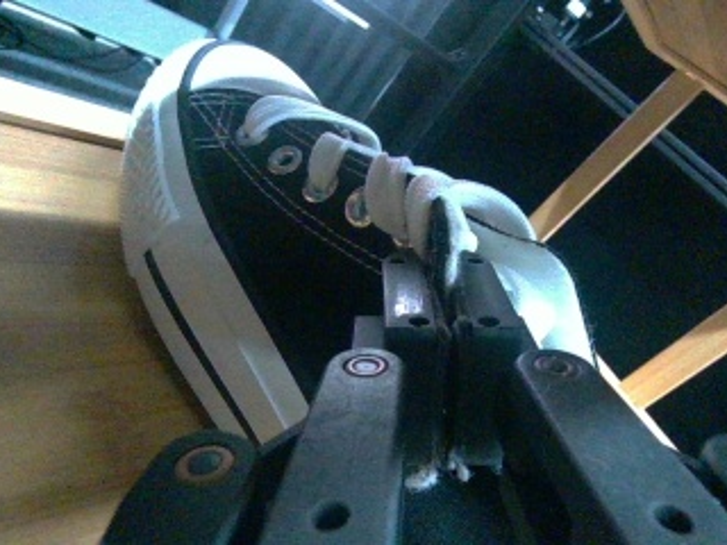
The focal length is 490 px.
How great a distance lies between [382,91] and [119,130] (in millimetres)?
1291

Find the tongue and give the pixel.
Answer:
[539, 282]

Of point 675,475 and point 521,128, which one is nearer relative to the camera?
point 675,475

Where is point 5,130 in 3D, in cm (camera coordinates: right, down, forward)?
(-11.4, -4.5, 16.2)

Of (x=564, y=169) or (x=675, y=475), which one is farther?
(x=564, y=169)

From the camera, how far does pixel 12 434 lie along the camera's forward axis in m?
0.104

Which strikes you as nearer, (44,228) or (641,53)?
(44,228)

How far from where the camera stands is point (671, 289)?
3.355 ft

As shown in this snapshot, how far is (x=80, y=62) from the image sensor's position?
1786mm

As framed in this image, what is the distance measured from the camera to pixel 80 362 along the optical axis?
12.3cm

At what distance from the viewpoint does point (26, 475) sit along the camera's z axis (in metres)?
0.100

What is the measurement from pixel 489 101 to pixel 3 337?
135.0cm

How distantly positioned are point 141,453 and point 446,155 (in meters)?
1.353

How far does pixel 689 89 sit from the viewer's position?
313 millimetres

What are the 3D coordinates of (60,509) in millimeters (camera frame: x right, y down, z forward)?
(-60, 47, 100)

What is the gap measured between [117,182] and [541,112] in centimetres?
123.0

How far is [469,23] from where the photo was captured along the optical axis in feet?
4.235

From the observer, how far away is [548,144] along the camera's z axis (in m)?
1.208

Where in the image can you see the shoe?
(280, 228)
